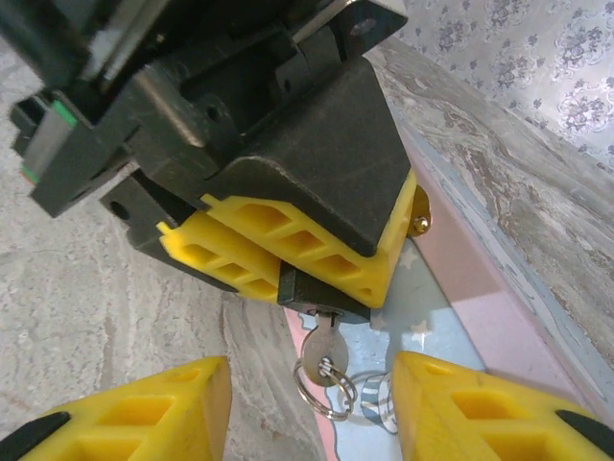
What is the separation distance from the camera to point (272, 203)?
74 mm

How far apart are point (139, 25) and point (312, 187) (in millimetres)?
39

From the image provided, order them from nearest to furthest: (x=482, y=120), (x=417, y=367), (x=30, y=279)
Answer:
(x=417, y=367) → (x=30, y=279) → (x=482, y=120)

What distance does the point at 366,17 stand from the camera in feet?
0.421

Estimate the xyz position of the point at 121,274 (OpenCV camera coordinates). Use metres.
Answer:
(-0.106, 0.025, 0.212)

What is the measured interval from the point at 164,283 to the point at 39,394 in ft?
0.247

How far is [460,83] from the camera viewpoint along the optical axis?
55.8cm

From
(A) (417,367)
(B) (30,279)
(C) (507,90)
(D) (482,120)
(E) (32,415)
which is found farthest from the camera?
(C) (507,90)

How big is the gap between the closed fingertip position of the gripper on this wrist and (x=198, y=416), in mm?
33

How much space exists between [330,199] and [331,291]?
40mm

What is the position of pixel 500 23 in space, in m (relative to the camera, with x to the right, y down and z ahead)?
(0.281, -0.303, 0.542)

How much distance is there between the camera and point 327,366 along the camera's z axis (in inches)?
4.26

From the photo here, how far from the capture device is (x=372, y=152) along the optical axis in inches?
3.59

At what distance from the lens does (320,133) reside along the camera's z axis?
0.078 m

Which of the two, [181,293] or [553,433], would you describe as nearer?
[553,433]

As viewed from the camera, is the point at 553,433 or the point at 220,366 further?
the point at 220,366

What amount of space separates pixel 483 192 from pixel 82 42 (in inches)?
14.56

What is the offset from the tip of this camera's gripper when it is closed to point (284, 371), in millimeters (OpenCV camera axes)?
(-14, 39, 105)

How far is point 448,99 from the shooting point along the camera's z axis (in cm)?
50.4

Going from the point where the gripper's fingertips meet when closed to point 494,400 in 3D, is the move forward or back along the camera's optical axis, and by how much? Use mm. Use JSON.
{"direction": "back", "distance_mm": 23}

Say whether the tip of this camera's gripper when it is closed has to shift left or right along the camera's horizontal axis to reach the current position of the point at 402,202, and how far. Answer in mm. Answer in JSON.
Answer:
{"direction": "right", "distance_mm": 23}

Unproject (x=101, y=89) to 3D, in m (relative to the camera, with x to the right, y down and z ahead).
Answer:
(-0.039, -0.027, 0.070)

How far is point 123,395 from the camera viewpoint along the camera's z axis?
7.1 cm

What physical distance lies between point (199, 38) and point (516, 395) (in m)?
0.087

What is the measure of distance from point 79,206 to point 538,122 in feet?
1.941

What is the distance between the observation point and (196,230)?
0.302ft

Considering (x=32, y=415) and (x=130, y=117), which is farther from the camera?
(x=32, y=415)
